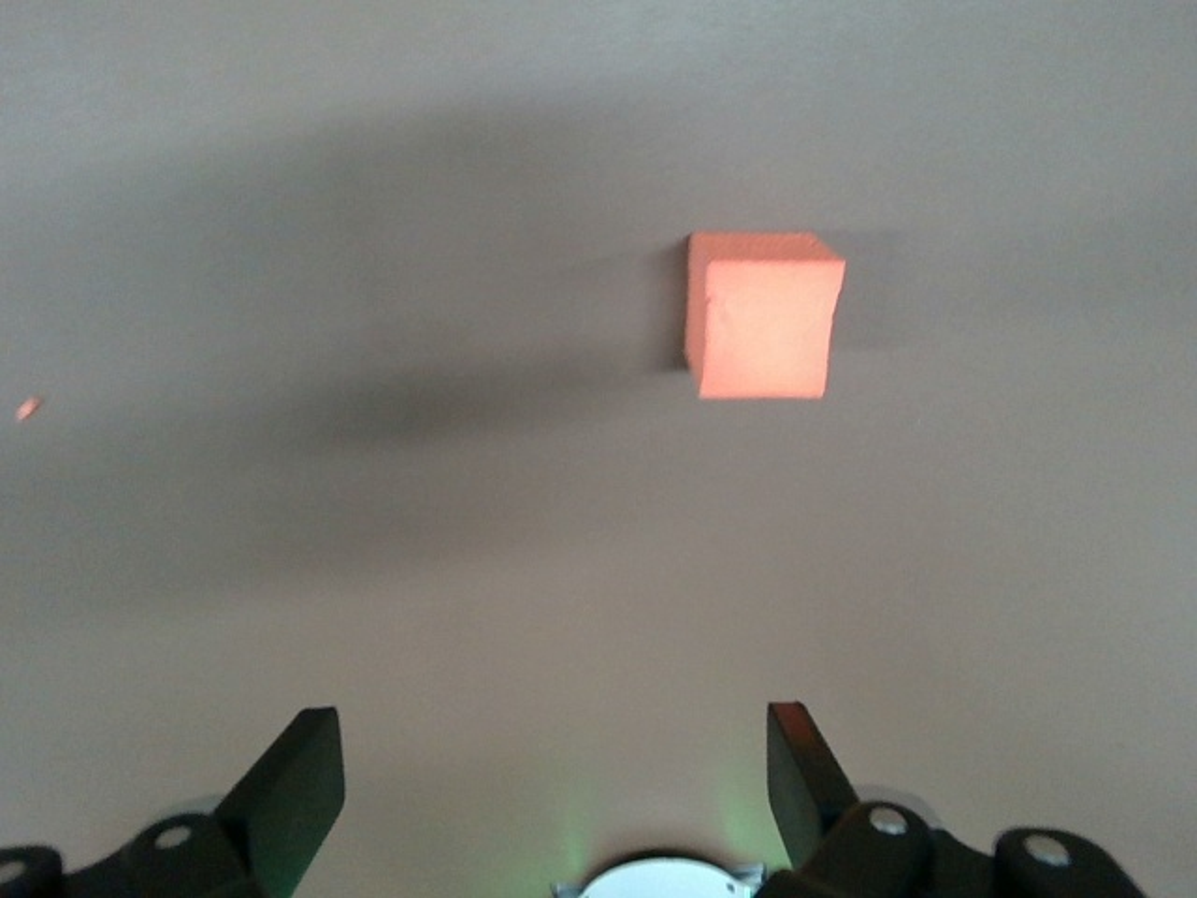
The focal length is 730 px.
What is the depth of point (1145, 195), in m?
0.35
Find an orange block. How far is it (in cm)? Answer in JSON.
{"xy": [760, 315], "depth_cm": 32.3}
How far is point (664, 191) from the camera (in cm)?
34.8
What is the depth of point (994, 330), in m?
0.38
